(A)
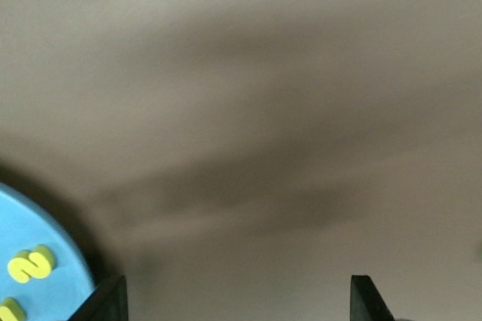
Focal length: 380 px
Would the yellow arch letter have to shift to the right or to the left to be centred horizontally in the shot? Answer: Right
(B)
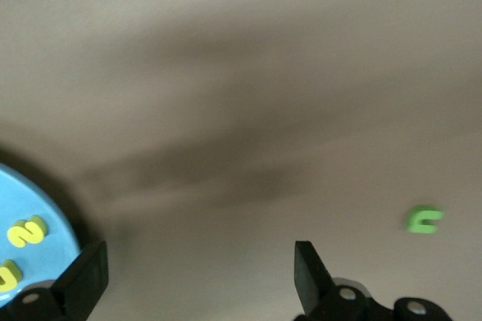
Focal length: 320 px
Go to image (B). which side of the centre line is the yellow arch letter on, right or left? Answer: Left
